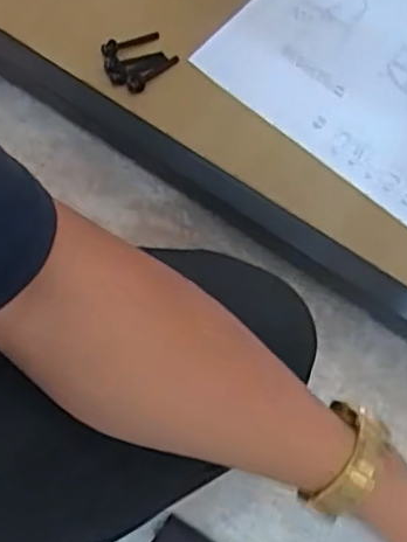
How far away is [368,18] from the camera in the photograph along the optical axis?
2.116ft

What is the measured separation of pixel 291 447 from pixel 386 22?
42.5cm

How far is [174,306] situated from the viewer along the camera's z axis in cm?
37.1

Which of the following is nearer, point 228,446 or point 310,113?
point 228,446

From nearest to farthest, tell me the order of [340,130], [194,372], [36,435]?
[194,372] → [36,435] → [340,130]

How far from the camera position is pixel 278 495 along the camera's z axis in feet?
1.808

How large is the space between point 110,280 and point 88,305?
0.056 ft

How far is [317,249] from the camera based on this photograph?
22.39 inches

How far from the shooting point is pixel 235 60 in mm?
619

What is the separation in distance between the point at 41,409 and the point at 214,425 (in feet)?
0.426

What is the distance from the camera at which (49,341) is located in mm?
365

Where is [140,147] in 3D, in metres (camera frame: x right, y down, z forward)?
(-0.053, -0.104, 0.591)

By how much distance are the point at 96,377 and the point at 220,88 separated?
12.43 inches

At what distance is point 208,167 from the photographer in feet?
1.884

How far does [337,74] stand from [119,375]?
360 millimetres

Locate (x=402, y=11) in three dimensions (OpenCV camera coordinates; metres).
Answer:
(0.178, -0.234, 0.645)

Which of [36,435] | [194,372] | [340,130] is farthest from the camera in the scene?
[340,130]

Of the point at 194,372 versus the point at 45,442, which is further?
the point at 45,442

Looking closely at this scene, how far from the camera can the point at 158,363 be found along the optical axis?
36.8 cm

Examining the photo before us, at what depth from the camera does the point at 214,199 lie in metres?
0.590

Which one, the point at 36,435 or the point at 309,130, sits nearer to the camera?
the point at 36,435

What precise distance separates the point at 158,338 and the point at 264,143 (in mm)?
265

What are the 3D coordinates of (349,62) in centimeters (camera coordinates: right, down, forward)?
(12.4, -18.0, 61.4)
